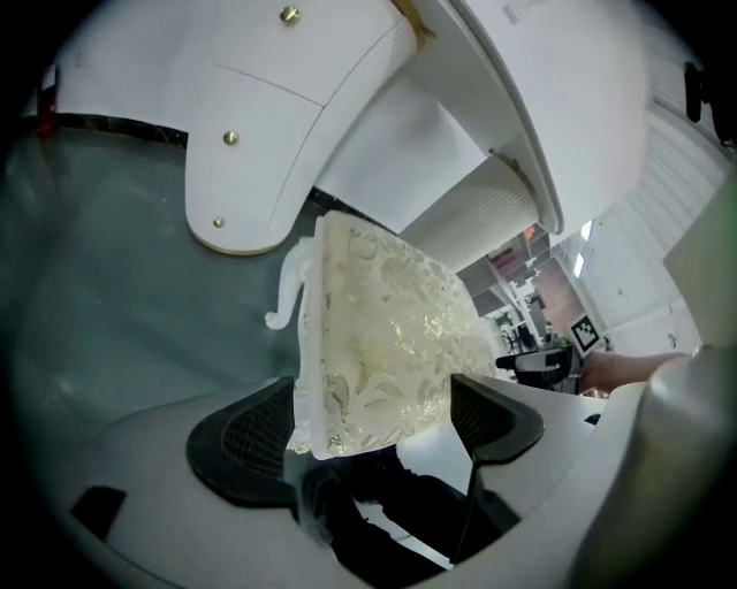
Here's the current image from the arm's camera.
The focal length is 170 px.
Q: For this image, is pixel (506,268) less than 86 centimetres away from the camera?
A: no
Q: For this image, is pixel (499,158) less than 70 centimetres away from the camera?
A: yes
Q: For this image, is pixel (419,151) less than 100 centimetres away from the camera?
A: yes
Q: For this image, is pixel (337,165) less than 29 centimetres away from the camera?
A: no
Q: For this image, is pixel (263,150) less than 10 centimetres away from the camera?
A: no
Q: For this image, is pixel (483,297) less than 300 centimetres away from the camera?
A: yes
